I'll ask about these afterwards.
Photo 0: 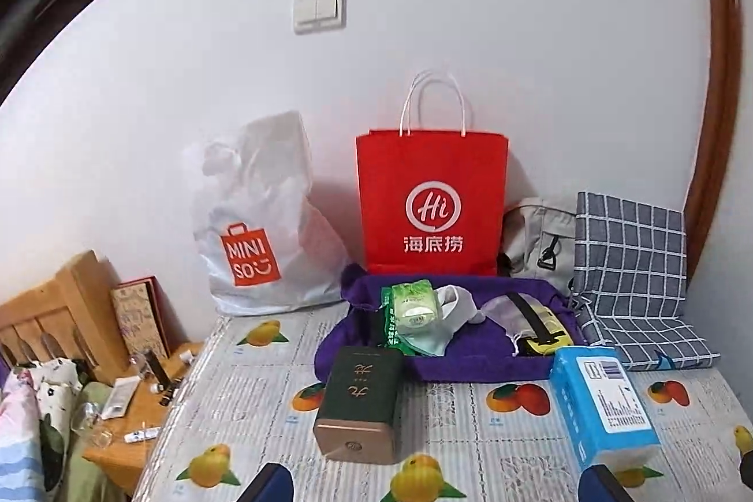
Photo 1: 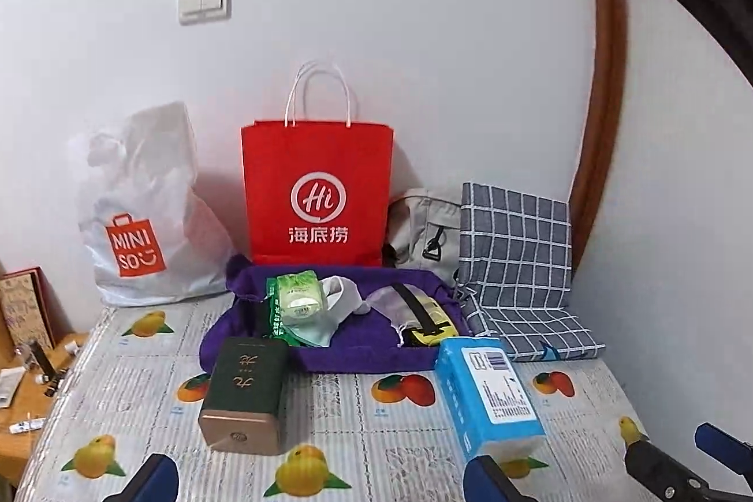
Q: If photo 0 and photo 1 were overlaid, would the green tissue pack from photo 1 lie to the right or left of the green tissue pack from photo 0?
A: Left
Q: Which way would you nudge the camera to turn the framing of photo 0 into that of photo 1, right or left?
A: Right
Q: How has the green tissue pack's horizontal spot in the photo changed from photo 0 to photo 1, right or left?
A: Left
